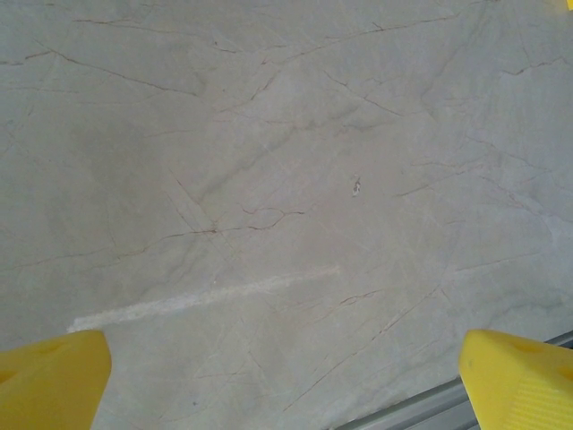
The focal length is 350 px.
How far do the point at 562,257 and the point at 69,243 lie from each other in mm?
383

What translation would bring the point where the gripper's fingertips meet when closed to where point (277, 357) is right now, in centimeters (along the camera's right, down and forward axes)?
(-0.3, 5.0, 11.8)

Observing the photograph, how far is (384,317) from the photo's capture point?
0.240m

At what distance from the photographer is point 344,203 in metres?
0.211

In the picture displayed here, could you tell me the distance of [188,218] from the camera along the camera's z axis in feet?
0.576

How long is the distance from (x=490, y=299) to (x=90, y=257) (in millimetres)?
289

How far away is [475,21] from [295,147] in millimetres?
153

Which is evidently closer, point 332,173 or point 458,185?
point 332,173

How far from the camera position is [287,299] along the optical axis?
207 millimetres

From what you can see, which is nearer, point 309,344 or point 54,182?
point 54,182

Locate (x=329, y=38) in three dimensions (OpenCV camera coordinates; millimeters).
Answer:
(26, -96, 189)

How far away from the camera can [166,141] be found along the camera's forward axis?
0.165 metres

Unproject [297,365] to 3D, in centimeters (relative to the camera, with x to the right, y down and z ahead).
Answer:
(1.0, 9.3, 21.8)

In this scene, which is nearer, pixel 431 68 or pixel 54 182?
pixel 54 182

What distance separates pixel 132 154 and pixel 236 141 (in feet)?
0.164

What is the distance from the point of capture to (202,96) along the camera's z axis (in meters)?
0.168

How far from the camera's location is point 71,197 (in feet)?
0.504

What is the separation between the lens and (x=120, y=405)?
0.178 meters

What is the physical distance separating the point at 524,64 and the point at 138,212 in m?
0.279

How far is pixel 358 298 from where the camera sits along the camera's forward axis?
22.8 centimetres

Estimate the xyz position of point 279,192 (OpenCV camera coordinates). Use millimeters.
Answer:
(-1, -13, 193)

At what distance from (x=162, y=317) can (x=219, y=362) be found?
4.4cm

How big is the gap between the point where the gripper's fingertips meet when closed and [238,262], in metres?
0.101

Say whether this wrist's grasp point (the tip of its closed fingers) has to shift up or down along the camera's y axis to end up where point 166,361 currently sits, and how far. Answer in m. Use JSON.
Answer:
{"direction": "down", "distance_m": 0.041}

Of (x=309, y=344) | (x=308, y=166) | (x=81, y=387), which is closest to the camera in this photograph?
(x=81, y=387)

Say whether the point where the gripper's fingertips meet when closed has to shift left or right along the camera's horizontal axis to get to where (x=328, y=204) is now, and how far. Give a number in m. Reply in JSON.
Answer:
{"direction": "right", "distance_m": 0.027}

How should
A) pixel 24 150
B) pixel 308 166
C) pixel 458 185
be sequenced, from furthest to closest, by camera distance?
pixel 458 185, pixel 308 166, pixel 24 150
